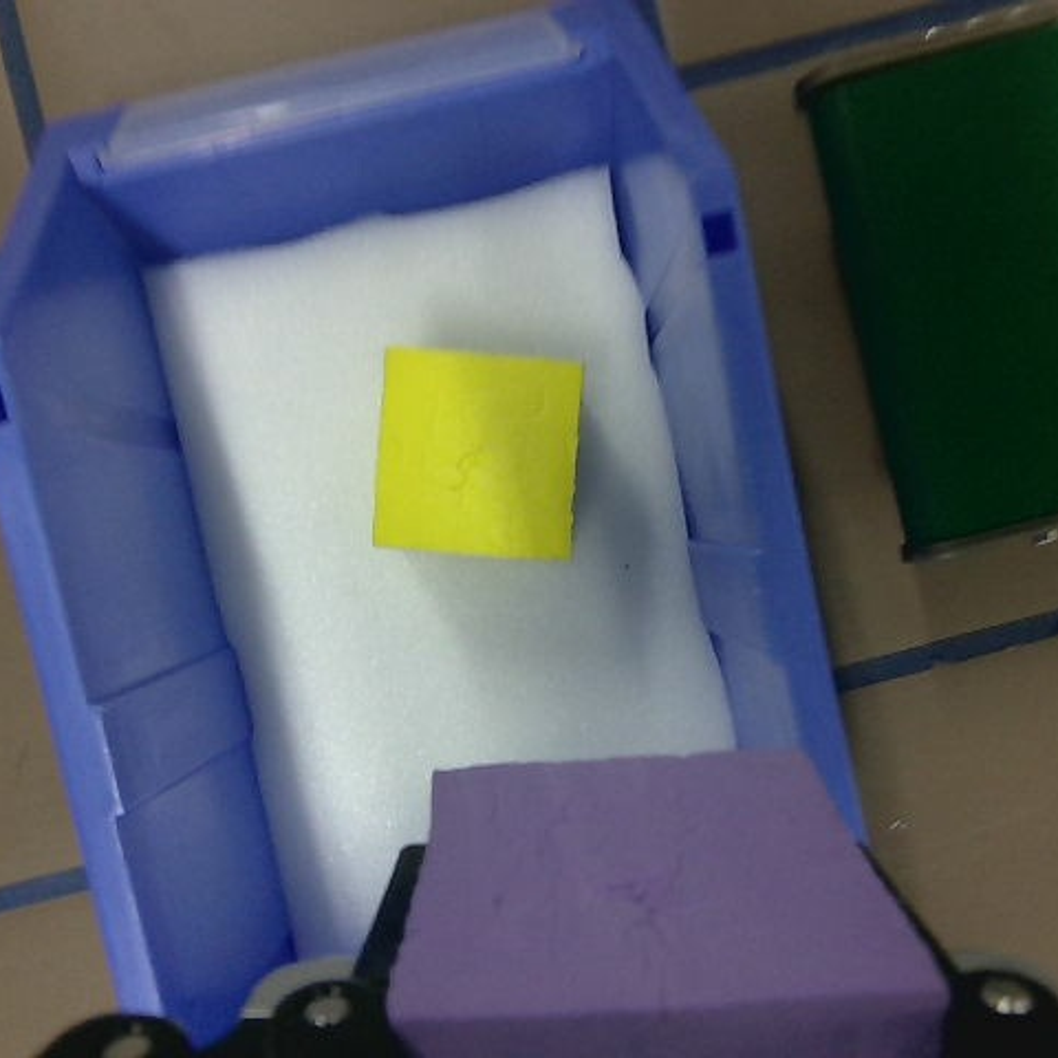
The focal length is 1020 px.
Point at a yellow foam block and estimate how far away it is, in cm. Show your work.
Pixel: (479, 441)
Edge pixels: (379, 447), (577, 460)
Span in the image = √((577 − 379)² + (460 − 447)²) = 198 px
Real span ≈ 6.1 cm
Depth = focal length × real span / span in the image = 1020 × 6.1 / 198 = 31.4 cm
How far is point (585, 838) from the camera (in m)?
0.141
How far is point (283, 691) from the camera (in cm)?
37.0
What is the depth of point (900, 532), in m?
0.392
